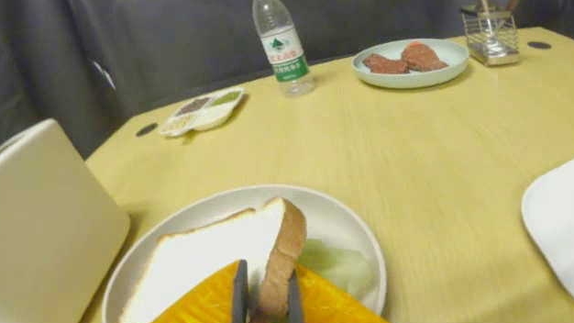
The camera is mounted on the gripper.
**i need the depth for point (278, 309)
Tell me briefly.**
Looks like 0.117 meters.

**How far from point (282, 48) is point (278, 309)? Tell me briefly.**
About 0.479 meters apart.

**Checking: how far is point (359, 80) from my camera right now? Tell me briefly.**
Looks like 0.537 meters.

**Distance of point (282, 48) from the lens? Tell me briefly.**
It's 0.490 meters away.

